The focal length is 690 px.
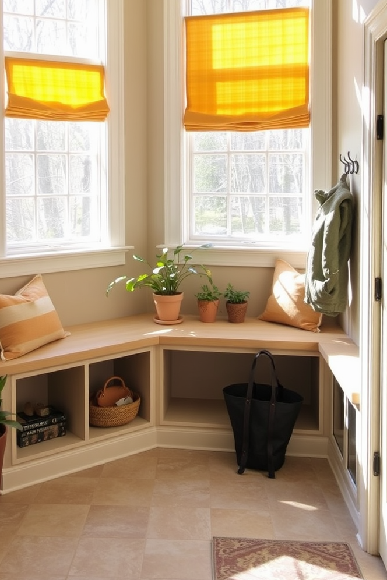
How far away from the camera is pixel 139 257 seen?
4.80m

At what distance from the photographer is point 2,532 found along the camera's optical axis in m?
3.20

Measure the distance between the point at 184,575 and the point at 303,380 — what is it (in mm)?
1864

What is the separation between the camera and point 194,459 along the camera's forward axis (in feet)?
13.2

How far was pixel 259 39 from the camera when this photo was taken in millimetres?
4273

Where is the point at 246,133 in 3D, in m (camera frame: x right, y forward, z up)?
(0.34, 4.46, 1.01)

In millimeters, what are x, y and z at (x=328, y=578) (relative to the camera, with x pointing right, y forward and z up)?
(537, 2843, -1149)

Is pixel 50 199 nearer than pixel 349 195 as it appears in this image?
No

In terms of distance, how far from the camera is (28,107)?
413 cm

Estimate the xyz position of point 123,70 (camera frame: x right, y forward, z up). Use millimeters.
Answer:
(-461, 4520, 1458)

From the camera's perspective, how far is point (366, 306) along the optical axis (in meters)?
2.97

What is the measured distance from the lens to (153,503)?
350 cm

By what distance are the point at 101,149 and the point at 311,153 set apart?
1.38 m

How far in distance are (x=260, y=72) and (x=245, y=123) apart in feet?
1.07

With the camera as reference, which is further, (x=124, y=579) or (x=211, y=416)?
(x=211, y=416)

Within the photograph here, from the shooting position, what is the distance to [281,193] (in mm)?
4415

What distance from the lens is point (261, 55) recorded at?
4.29 metres

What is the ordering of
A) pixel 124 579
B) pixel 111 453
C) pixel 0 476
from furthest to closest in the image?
1. pixel 111 453
2. pixel 0 476
3. pixel 124 579

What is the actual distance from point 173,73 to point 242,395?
2.14 meters

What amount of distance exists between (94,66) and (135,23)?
17.7 inches

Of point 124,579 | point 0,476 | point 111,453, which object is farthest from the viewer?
point 111,453

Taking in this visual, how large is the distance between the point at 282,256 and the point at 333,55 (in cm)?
125

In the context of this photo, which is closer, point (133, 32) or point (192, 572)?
point (192, 572)
